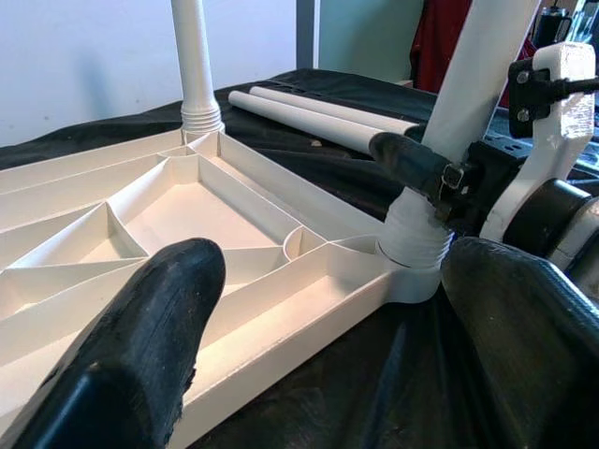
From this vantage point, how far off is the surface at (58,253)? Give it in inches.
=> Close to 10.0 inches.
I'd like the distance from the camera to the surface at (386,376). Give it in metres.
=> The surface at (386,376) sits about 0.206 metres away.
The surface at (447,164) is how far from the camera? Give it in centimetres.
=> Roughly 20.2 centimetres.
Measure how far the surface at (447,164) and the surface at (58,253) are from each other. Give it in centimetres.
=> Around 25.4 centimetres, point to point.
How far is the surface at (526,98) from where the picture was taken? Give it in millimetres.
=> I'd say 175 millimetres.
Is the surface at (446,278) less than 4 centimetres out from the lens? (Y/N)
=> N
